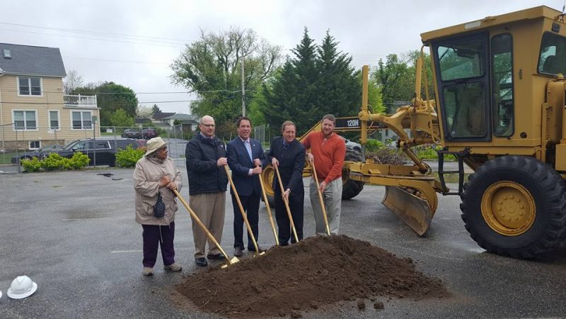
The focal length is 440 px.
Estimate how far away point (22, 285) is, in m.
4.371
